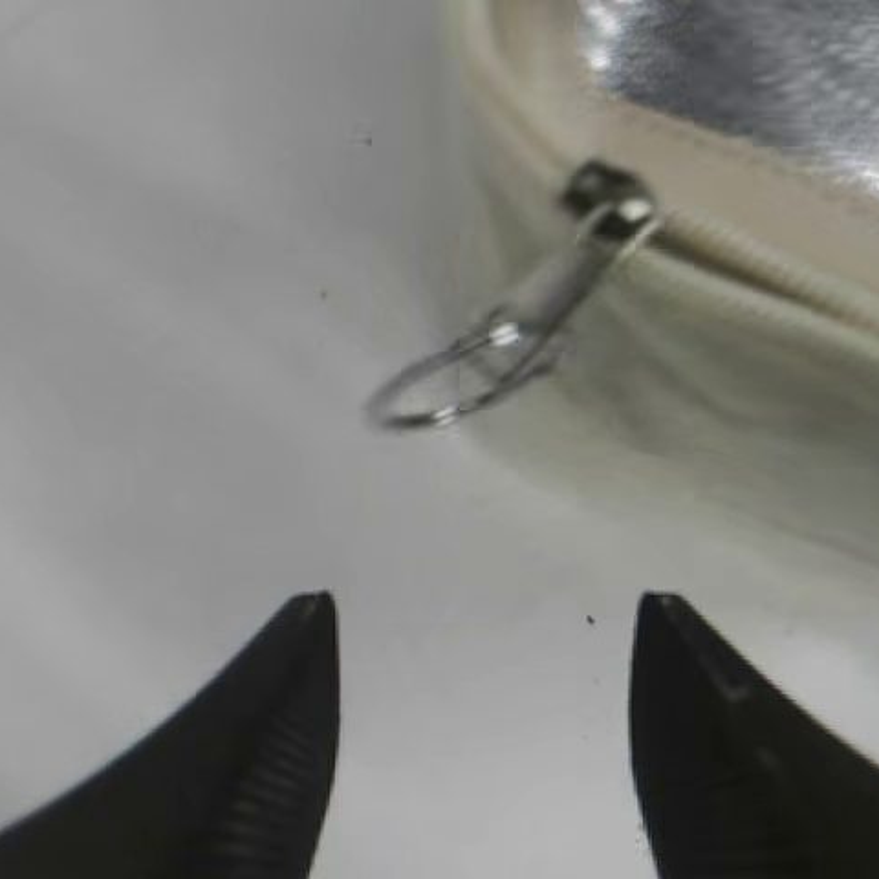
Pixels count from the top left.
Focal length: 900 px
the zipper track at pixel column 828, row 303 left/right from fingers:
4.1 cm to the right
the zipper track at pixel column 828, row 303 forward distance from tips along the gripper's pointing direction:
0.6 cm
EE-frame vertical error the zipper track at pixel column 828, row 303:
4.9 cm up
